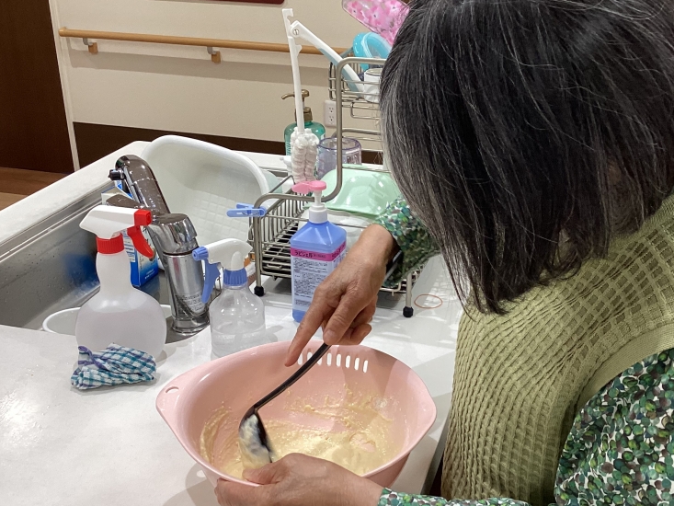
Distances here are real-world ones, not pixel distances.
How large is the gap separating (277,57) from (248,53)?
0.15m

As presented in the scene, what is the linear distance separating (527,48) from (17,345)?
3.13 ft

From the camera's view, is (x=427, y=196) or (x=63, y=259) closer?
(x=427, y=196)

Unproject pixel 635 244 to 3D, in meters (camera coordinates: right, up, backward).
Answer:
(0.25, 0.01, -0.60)

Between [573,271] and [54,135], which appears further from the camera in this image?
[54,135]

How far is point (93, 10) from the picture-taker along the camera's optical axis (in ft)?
12.4

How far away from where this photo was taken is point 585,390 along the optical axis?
0.64 metres

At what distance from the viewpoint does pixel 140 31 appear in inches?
147

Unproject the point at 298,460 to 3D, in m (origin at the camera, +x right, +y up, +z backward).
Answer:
(-0.04, -0.21, -0.72)

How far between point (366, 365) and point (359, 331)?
2.1 inches

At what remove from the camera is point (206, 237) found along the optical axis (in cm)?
172

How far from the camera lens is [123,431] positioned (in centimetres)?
98

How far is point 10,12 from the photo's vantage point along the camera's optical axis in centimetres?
397

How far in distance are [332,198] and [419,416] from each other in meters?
0.46

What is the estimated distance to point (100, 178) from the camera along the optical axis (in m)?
1.79

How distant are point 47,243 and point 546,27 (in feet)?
4.12

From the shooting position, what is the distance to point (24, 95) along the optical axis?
13.6 feet

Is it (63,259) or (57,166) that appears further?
(57,166)

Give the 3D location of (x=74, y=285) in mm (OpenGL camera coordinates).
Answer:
(-556, -70, -1583)

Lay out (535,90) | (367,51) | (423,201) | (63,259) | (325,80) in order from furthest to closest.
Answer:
1. (325,80)
2. (63,259)
3. (367,51)
4. (423,201)
5. (535,90)

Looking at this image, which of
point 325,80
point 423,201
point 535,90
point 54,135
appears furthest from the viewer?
point 54,135

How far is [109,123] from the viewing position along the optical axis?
4.00 m

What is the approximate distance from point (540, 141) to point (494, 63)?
7 centimetres
